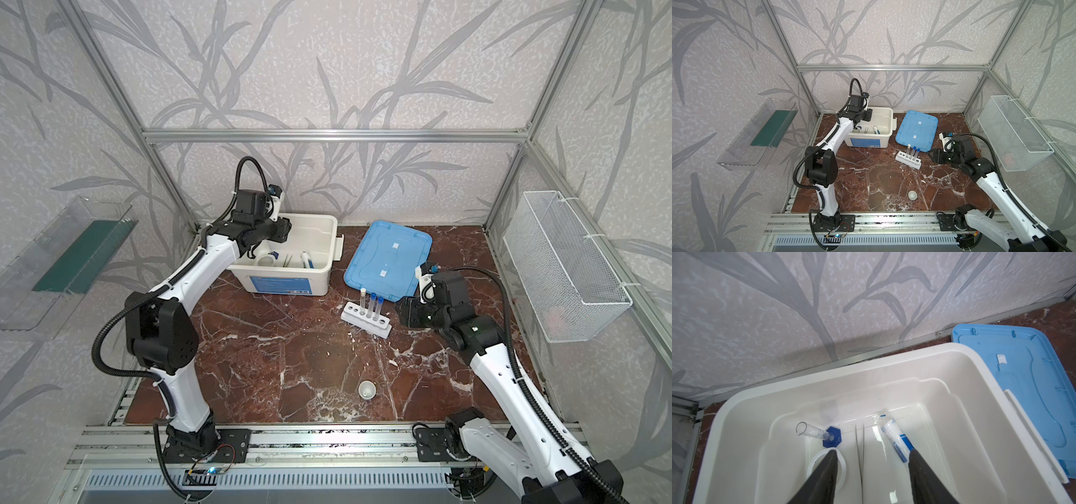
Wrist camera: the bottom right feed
What's the camera's distance to the white cup at (843, 466)?
It's about 9.9 in away.
Along the viewing direction, how far away is the metal tweezers at (861, 480)?
Roughly 10.7 in from the viewpoint.
Compared with the labelled bottle at (892, 437), is the white bin at (956, 374) farther from the camera?
No
Please report the distance between the lens and the surface at (751, 294).
About 8.8 in from the camera.
What depth does the camera see the surface at (883, 373) at?
The camera is 7.7 in from the surface at (883, 373).
